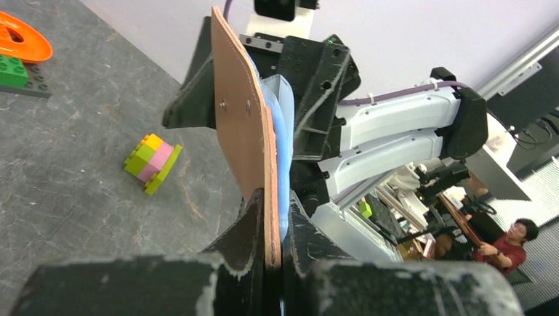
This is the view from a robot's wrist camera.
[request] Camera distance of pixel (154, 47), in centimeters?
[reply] 71.1 cm.
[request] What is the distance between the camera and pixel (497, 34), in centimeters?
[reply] 69.1 cm.
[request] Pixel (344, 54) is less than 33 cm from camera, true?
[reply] Yes.
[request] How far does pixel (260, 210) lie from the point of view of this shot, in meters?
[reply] 0.111 m.
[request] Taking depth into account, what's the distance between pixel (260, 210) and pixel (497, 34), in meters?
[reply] 0.815 m.
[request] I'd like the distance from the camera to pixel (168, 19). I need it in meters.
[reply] 0.686 m.
